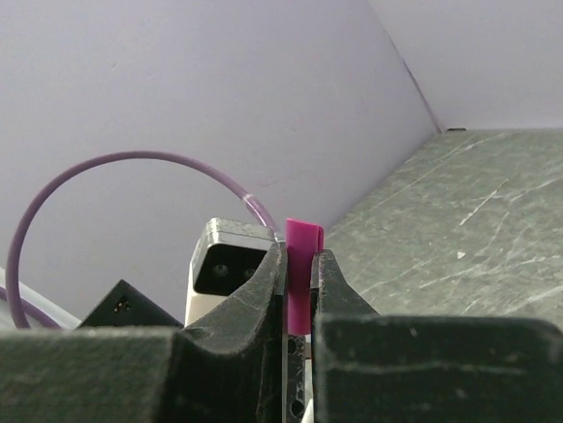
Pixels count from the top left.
Prompt: Quick one: depth of the surface at 474,66?
Response: 0.700 m

Prompt: Quick one: depth of the surface at 291,84?
Response: 0.783 m

Prompt: Quick one: depth of the surface at 67,341?
Response: 0.037 m

Prompt: Quick one: depth of the surface at 132,211?
Response: 0.727 m

Prompt: Quick one: depth of the surface at 327,192?
Response: 0.841 m

Prompt: Quick one: depth of the surface at 508,107?
Response: 0.698 m

